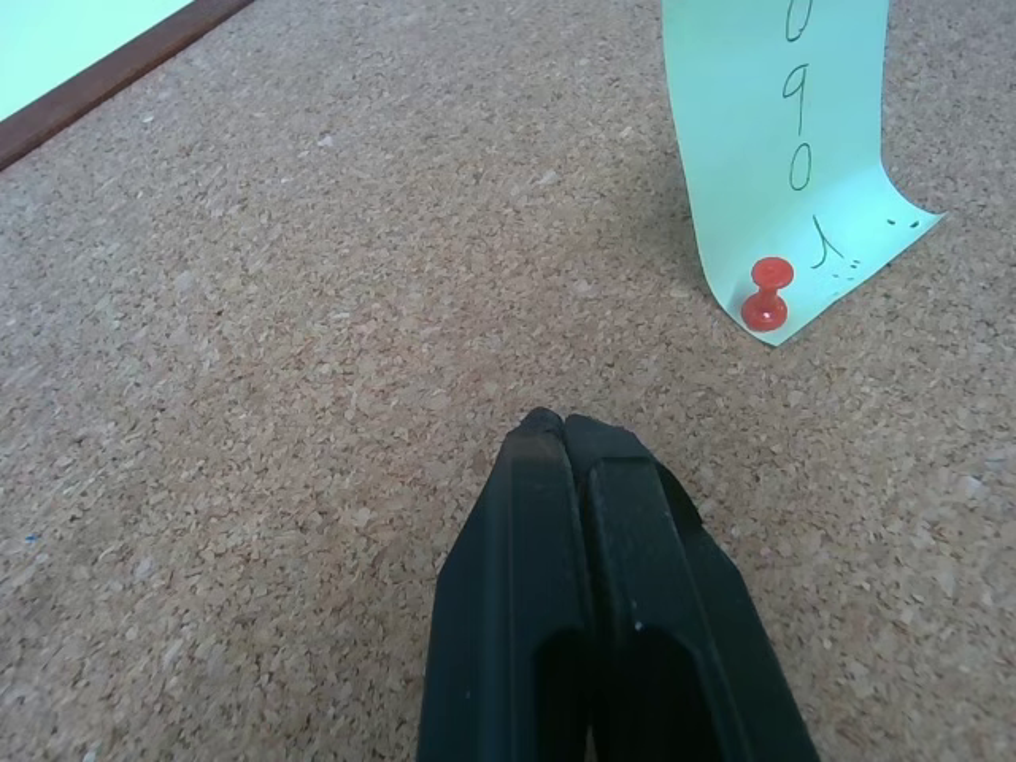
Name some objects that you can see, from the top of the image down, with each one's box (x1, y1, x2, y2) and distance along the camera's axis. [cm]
- green paper note: [662, 0, 940, 344]; 10.9 cm
- red push pin: [741, 257, 794, 332]; 11.4 cm

